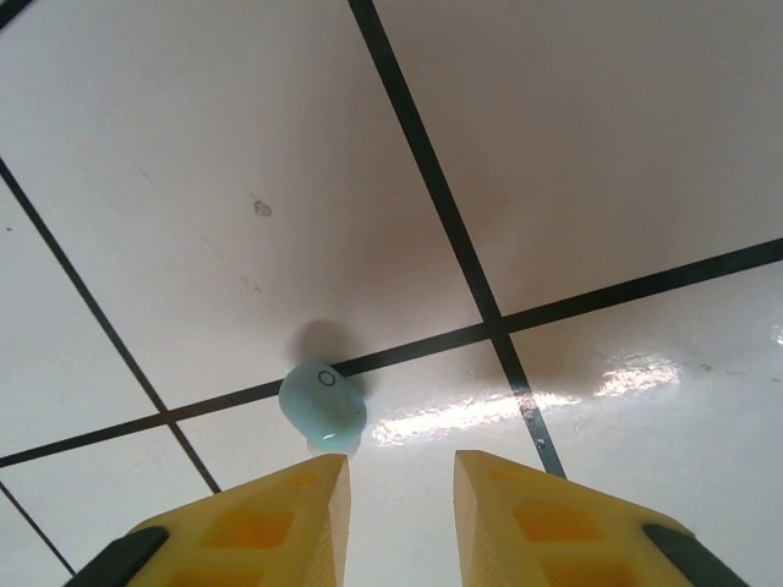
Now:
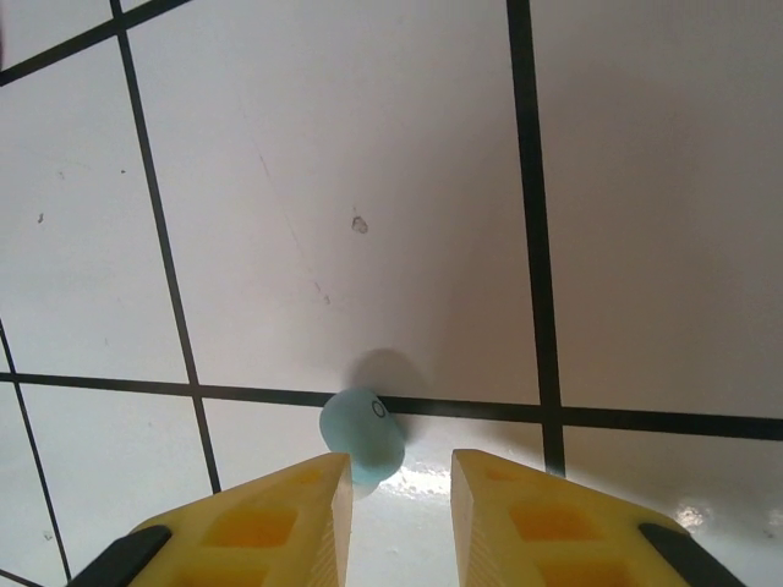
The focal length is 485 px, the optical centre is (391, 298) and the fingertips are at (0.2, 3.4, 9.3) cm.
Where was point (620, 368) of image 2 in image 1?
[544, 265]
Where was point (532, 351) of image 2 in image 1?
[460, 275]
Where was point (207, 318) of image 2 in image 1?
[152, 346]
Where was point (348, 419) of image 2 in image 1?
[304, 397]
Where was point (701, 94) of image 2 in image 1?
out of view
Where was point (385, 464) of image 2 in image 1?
[353, 425]
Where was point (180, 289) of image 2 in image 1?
[114, 327]
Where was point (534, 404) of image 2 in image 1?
[477, 323]
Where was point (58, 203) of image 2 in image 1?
out of view
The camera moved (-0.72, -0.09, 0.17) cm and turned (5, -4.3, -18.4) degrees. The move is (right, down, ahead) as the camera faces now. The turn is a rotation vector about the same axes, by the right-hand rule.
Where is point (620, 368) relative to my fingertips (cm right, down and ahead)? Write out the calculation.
In image 1: (544, 265)
Lens distortion: small
Corrected for the turn = (544, 265) rotated by (-5, 4.3, 18.4) degrees = (581, 364)
Parallax in x = 581 - 620 = -39 px
Pixels from centre = 581 - 391 = 190 px
Depth = (focal length * move right - pixels from centre * move ahead) / parallax = (485 * (-0.72) - 190 * 0.17) / (-39) = (-349.2 - 32.3) / (-39) = -381.5 / (-39) = 9.8 cm
Right of the camera = (x - centre x) * depth / focal length = (620 - 391) * 9.8 / 485 = 4.6 cm
Down from the camera = (y - centre y) * depth / focal length = (368 - 298) * 9.8 / 485 = 1.4 cm
From the fingertips = (right, down, depth) - fingertips = (4.6, 1.4, 9.8) - (0.2, 3.4, 9.3) = (4.4, -2.0, 0.5) cm
Is that point where the fingertips would close? maybe
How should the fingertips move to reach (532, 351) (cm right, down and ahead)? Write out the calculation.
In image 1: (460, 275)
Lens distortion: small
Corrected for the turn = (460, 275) rotated by (-5, 4.3, 18.4) degrees = (494, 346)
Parallax in x = 494 - 532 = -38 px
Pixels from centre = 494 - 391 = 103 px
Depth = (focal length * move right - pixels from centre * move ahead) / parallax = (485 * (-0.72) - 103 * 0.17) / (-38) = (-349.2 - 17.51) / (-38) = -366.71 / (-38) = 9.7 cm
Right of the camera = (x - centre x) * depth / focal length = (532 - 391) * 9.7 / 485 = 2.8 cm
Down from the camera = (y - centre y) * depth / focal length = (351 - 298) * 9.7 / 485 = 1.1 cm
From the fingertips = (right, down, depth) - fingertips = (2.8, 1.1, 9.7) - (0.2, 3.4, 9.3) = (2.6, -2.3, 0.4) cm
Is that point where the fingertips would close? no
